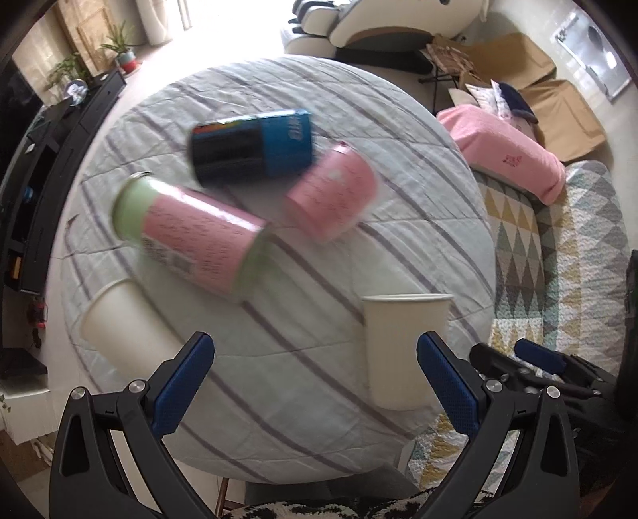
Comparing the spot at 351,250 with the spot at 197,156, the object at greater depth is the spot at 351,250.
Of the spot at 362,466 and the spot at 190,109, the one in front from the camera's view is the spot at 362,466.
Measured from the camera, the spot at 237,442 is 17.2 centimeters away.
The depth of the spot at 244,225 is 15.9 centimeters.
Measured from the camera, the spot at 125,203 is 14.9 centimeters away.
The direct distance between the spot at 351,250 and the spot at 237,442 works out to 21.0 centimeters.
